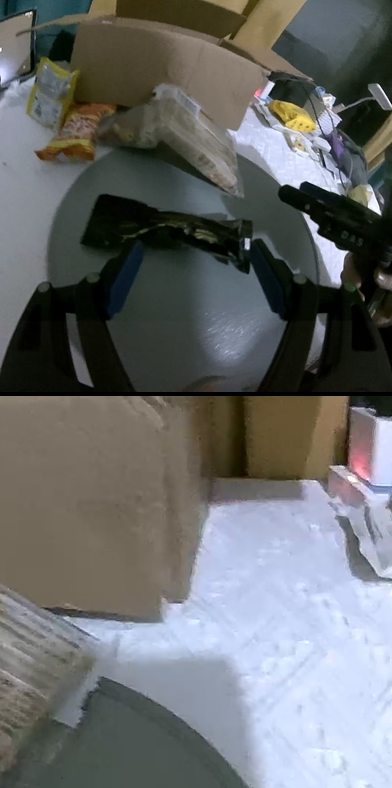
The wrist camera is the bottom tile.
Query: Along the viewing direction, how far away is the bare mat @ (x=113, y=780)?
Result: Roughly 16.6 centimetres.
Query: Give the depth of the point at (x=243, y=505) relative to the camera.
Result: Close to 37.4 centimetres.
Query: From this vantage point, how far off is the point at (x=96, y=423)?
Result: It's roughly 19.3 centimetres from the lens.
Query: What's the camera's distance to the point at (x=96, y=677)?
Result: I'd estimate 19.7 centimetres.
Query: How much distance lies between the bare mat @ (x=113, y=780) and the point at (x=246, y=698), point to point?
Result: Best guess: 7.1 centimetres.
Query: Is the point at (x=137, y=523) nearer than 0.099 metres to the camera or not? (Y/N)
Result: N.
